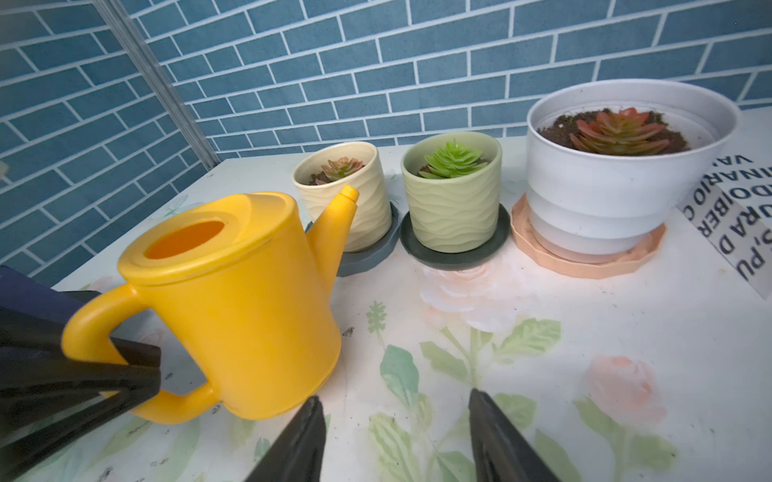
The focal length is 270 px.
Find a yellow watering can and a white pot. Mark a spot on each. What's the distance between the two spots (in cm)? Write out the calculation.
Yellow watering can: at (234, 276), depth ≈ 13.7 cm
White pot: at (599, 199), depth ≈ 20.5 cm
Gap in the image plane ≈ 24.2 cm
Depth gap = 20.5 − 13.7 = 6.8 cm
Total distance = √(gap in the image plane² + depth gap²) = √(24.2² + 6.8²) = 25.1 cm
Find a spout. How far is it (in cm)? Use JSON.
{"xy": [328, 233], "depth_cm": 20.6}
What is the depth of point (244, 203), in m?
0.175
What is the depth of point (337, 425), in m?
0.220
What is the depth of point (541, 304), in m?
0.256
